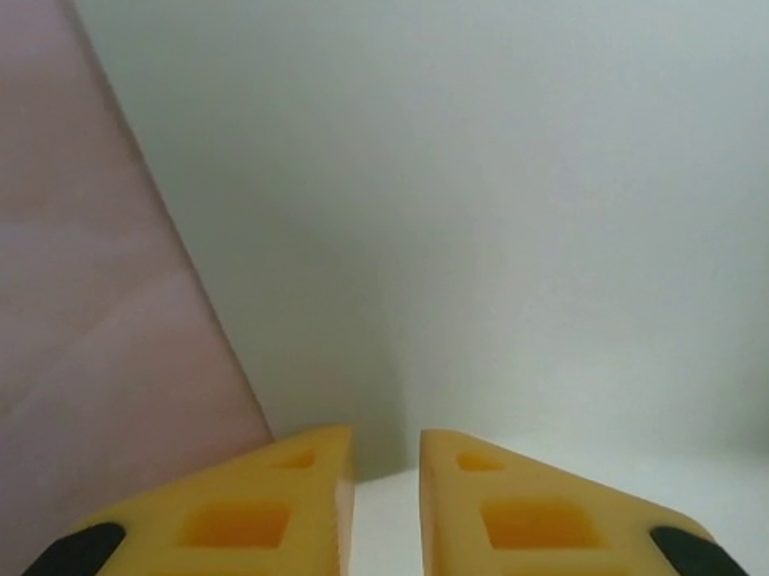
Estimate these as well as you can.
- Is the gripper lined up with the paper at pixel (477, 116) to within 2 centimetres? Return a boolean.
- false
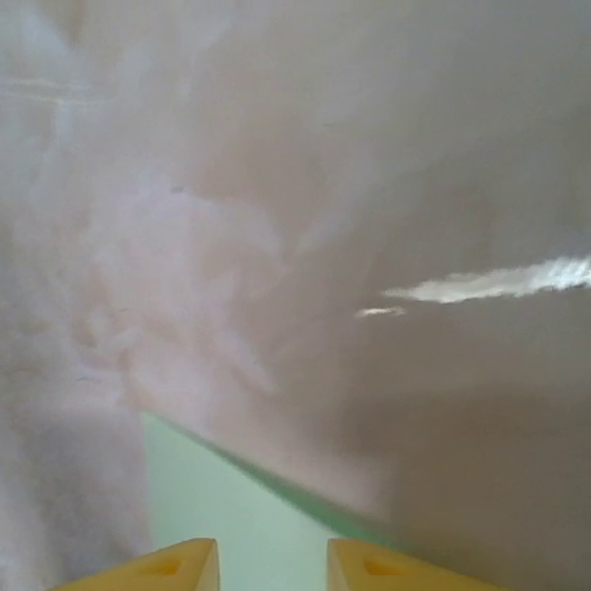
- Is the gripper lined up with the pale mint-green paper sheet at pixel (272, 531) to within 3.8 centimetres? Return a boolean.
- true
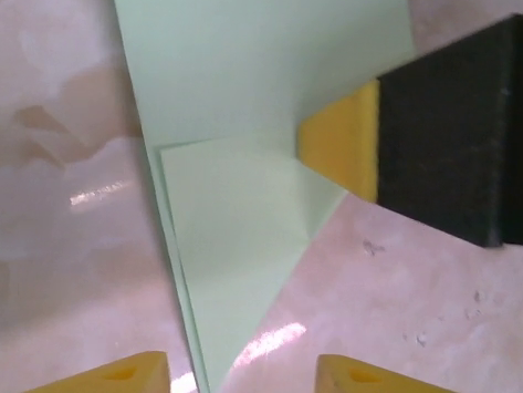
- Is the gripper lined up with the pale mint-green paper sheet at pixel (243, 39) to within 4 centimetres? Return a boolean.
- false
